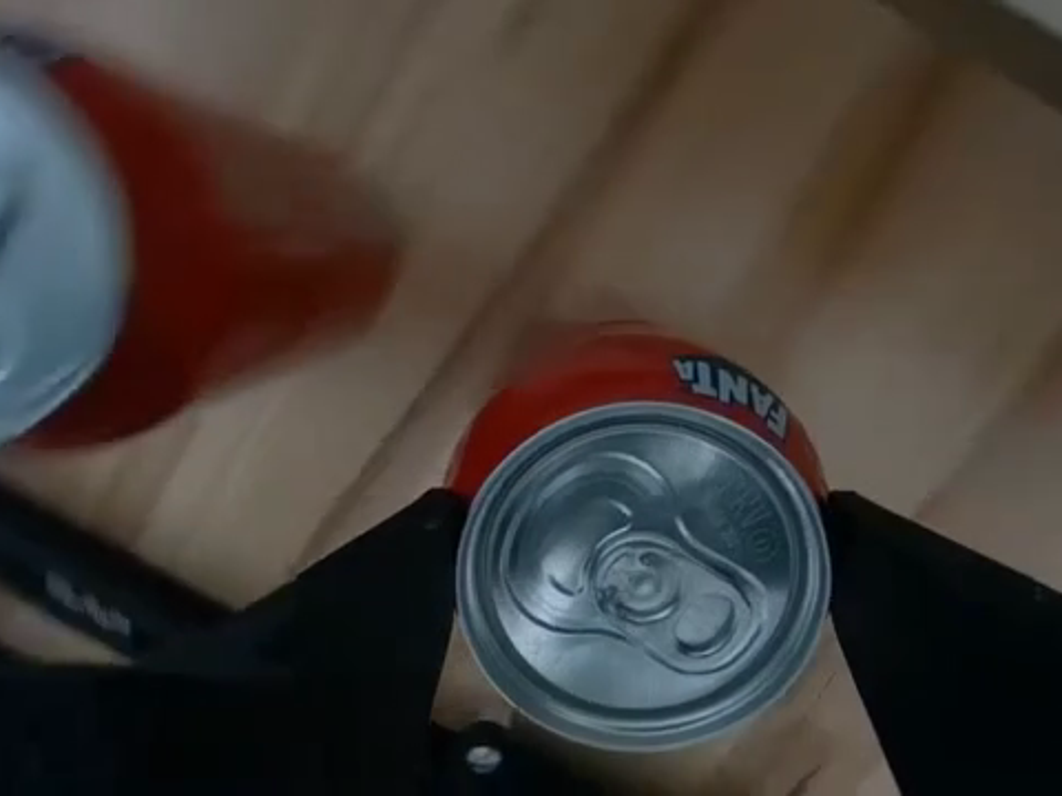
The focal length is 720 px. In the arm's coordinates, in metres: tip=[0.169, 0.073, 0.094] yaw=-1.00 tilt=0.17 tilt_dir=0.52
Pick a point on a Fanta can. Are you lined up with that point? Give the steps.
Fanta can: at (644, 578)
Going straight down, the gripper lands at: (644, 529)
Offset right in the image ≈ -0.001 m
Offset up in the image ≈ -0.004 m
Image right, in the arm's axes = (cos(yaw), sin(yaw)) = (cos(-1.00), sin(-1.00)) = (0.540, -0.841)
Image up, in the arm's axes = (-sin(yaw), cos(yaw)) = (0.841, 0.540)
Move = offset right × image right + offset up × image up = -0.001 × (0.540, -0.841) + (-0.004) × (0.841, 0.540) = (-0.004, -0.001) m
Goal = tip + move = (0.169, 0.073) + (-0.004, -0.001) = (0.165, 0.072) m
Distance to move = √((-0.004)² + (-0.001)²) = 0.004 m
Lined up (within 0.02 m)? 0.004 < 0.02, so yes
